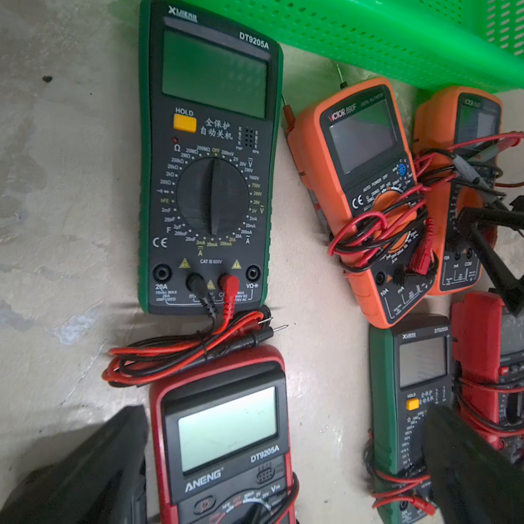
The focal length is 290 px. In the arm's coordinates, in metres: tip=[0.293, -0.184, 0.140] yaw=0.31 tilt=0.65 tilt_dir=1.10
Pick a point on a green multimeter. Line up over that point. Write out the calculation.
Green multimeter: pixel (211, 66)
Where the gripper would land: (212, 339)
Gap right in the picture ≈ -0.001 m
Gap up in the picture ≈ 0.151 m
Picture right, in the arm's axes = (cos(yaw), sin(yaw)) = (cos(0.31), sin(0.31)) = (0.952, 0.305)
Picture up, in the arm's axes = (-sin(yaw), cos(yaw)) = (-0.305, 0.952)
Move = gap right × picture right + gap up × picture up = -0.001 × (0.952, 0.305) + 0.151 × (-0.305, 0.952) = (-0.047, 0.143) m
Goal = tip + move = (0.293, -0.184) + (-0.047, 0.143) = (0.246, -0.041) m
Length of the move = √((-0.047)² + 0.143²) = 0.151 m
Lined up already (within 0.02 m)? 0.151 ≥ 0.02, so no
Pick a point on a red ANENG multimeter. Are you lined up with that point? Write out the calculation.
Red ANENG multimeter: pixel (220, 413)
Where the gripper would land: (212, 339)
Gap right in the picture ≈ 0.004 m
Gap up in the picture ≈ -0.041 m
Picture right, in the arm's axes = (cos(yaw), sin(yaw)) = (cos(0.31), sin(0.31)) = (0.952, 0.305)
Picture up, in the arm's axes = (-sin(yaw), cos(yaw)) = (-0.305, 0.952)
Move = gap right × picture right + gap up × picture up = 0.004 × (0.952, 0.305) + (-0.041) × (-0.305, 0.952) = (0.016, -0.038) m
Goal = tip + move = (0.293, -0.184) + (0.016, -0.038) = (0.309, -0.222) m
Length of the move = √(0.016² + (-0.038)²) = 0.041 m
Lined up (within 0.02 m)? 0.041 ≥ 0.02, so no
